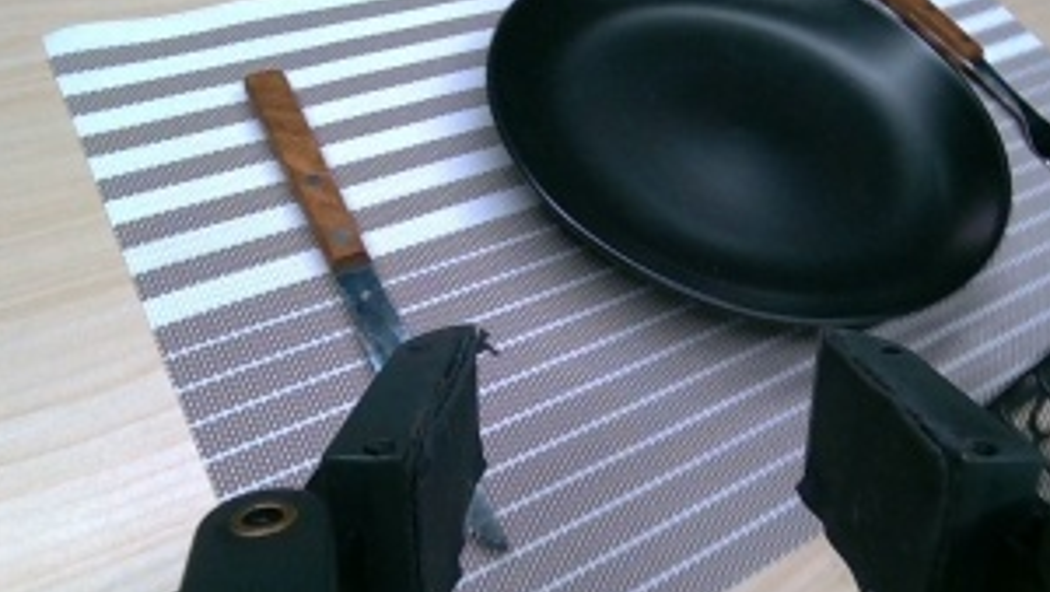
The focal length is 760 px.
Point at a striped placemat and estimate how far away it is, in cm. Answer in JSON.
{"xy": [642, 390], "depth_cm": 25.2}
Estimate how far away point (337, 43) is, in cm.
31.7
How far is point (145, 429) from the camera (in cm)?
21.9
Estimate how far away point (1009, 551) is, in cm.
7.4
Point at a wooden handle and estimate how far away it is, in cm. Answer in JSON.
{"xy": [278, 106], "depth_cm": 28.1}
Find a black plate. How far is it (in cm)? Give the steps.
Pixel: (747, 134)
Opposite edges: (497, 29), (998, 238)
Apparent span = sqrt((998 - 497)^2 + (238 - 29)^2) = 543 px
Real span ≈ 20.7 cm
Distance from the camera = focal length * real span / apparent span = 760 * 20.7 / 543 = 29.0 cm
